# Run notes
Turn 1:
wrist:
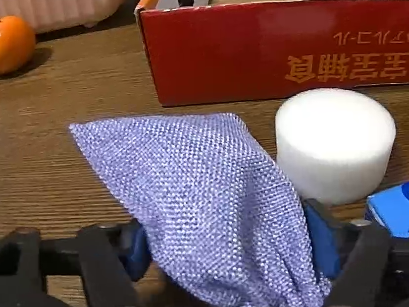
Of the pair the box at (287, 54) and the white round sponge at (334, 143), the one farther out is the box.
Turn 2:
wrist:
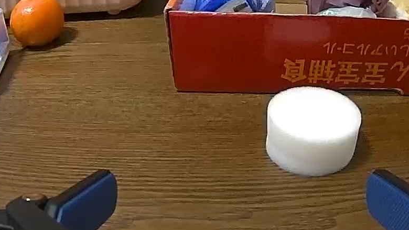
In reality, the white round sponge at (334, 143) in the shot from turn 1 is 0.055 m wide.
